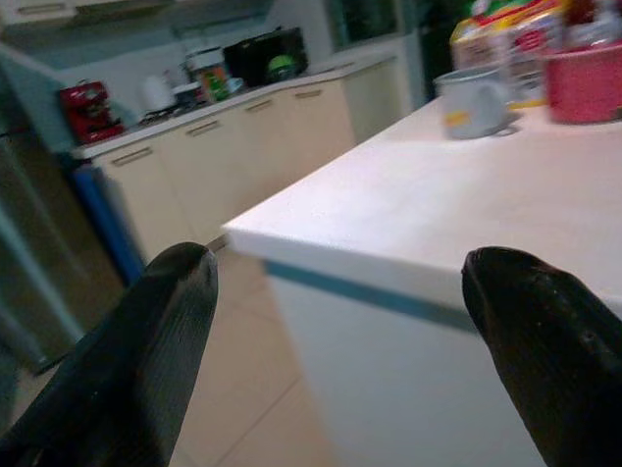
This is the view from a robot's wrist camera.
### depth from camera for pixel (517, 67)
(in centimetres) No need to be exact.
55cm

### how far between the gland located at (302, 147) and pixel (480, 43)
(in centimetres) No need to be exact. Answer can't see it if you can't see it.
can't see it

